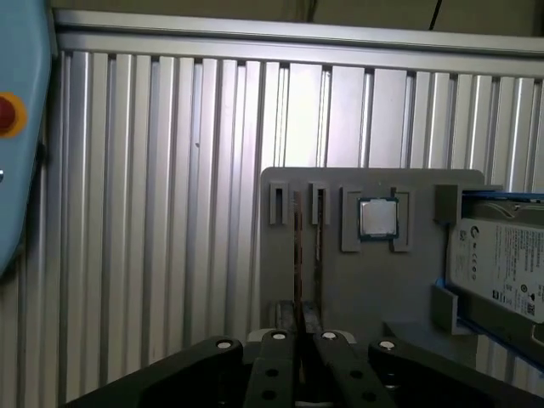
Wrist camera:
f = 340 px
How far apart, point to point, are the blue pendant at pixel (22,127) and the grey fixture at pixel (341,288), in centimeters? No need to be exact. Reply in plain English.
Answer: It's about 30 centimetres.
what depth is the grey fixture at pixel (341,288) at
Measure in centimeters. No need to be exact. Reply in plain English.
Answer: I'd say 31 centimetres.
Checking: how far is the point at (283,382) from the point at (266,302), in centimeters? No need to be exact. Reply in plain English.
Answer: Looks like 23 centimetres.
quick q: the point at (446,366) farther from cam than the point at (266,302)? Reply YES or NO.
Answer: NO
Judging from the image, how far is the point at (71,354) from the point at (446,366), in centimeters? No need to be exact. Reply in plain English.
Answer: Roughly 34 centimetres in a straight line.
How far would I have to move to get from the point at (26,361) to the point at (284,331) in a straight line, in centimeters? No need to be exact. Reply in plain English.
Answer: They're about 33 centimetres apart.
Which is closest to the camera between the blue pendant at pixel (22,127) and the point at (283,382)? Reply in plain English.
Answer: The point at (283,382) is the nearer one.
Would you say the point at (71,354) or the point at (284,331) is farther from the camera? Reply in plain English.
Answer: The point at (71,354) is further.
